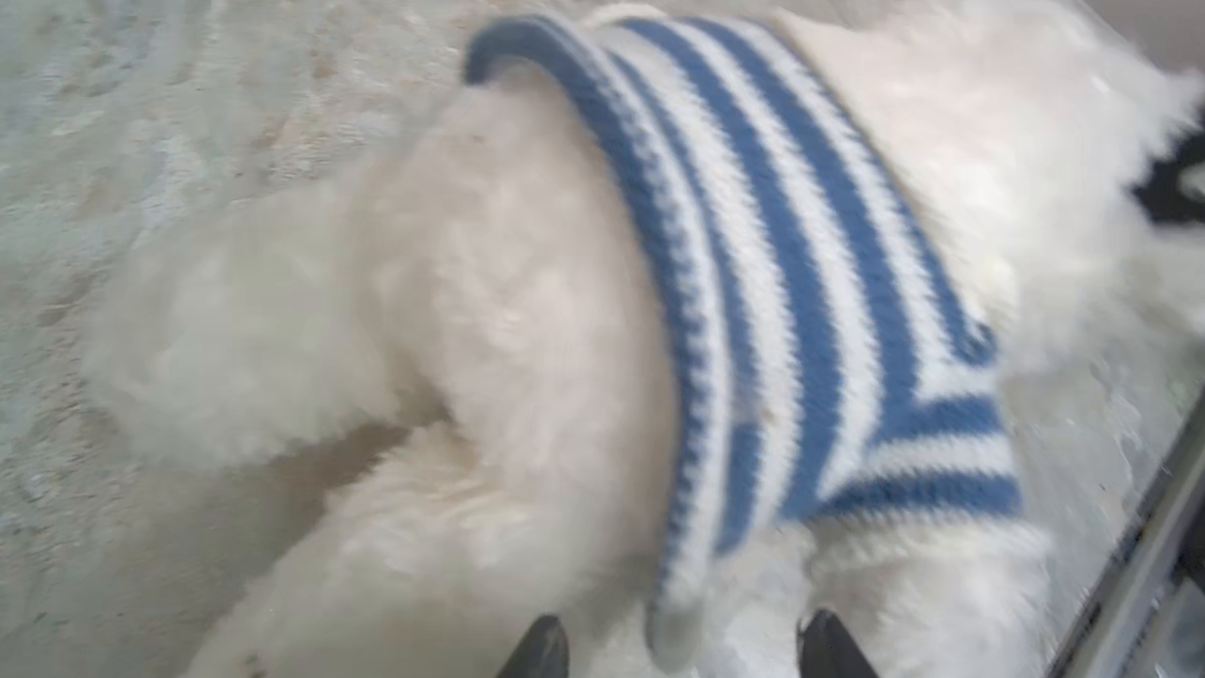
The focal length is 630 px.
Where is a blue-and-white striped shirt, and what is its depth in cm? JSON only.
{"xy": [787, 270], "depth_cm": 10.5}
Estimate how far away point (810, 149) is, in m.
0.117
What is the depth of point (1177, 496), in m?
0.317
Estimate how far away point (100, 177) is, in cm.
23.5
